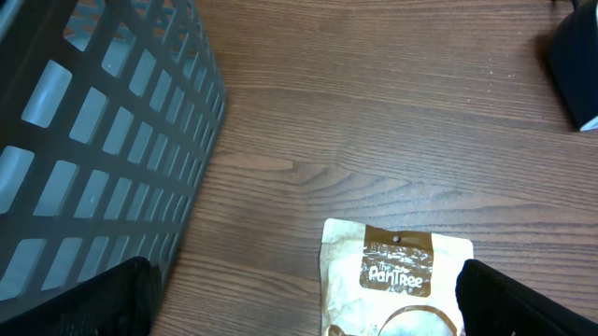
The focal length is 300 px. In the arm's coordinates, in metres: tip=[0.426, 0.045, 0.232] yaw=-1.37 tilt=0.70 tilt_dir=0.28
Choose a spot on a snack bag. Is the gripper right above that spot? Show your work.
Snack bag: pixel (389, 271)
Going straight down, the gripper lands at: (312, 253)
Error right in the picture: about 0.080 m
Error up in the picture: about -0.016 m
Picture right, in the arm's axes = (cos(yaw), sin(yaw)) = (cos(-1.37), sin(-1.37)) = (0.199, -0.980)
Picture up, in the arm's axes = (-sin(yaw), cos(yaw)) = (0.980, 0.199)
Move = error right * picture right + error up * picture up = 0.080 * (0.199, -0.980) + (-0.016) * (0.980, 0.199) = (0.000, -0.082) m
New position = tip + move = (0.426, 0.045) + (0.000, -0.082) = (0.426, -0.037) m
Distance to move = sqrt(0.000^2 + (-0.082)^2) = 0.082 m
Lined up (within 0.02 m)? 0.082 >= 0.02, so no
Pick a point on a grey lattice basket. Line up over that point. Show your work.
Grey lattice basket: pixel (113, 91)
Going straight down, the gripper lands at: (312, 253)
Error right in the picture: about -0.103 m
Error up in the picture: about 0.088 m
Picture right, in the arm's axes = (cos(yaw), sin(yaw)) = (cos(-1.37), sin(-1.37)) = (0.199, -0.980)
Picture up, in the arm's axes = (-sin(yaw), cos(yaw)) = (0.980, 0.199)
Move = error right * picture right + error up * picture up = -0.103 * (0.199, -0.980) + 0.088 * (0.980, 0.199) = (0.066, 0.118) m
New position = tip + move = (0.426, 0.045) + (0.066, 0.118) = (0.492, 0.163) m
Distance to move = sqrt(0.066^2 + 0.118^2) = 0.135 m
Already lined up (within 0.02 m)? 0.135 >= 0.02, so no
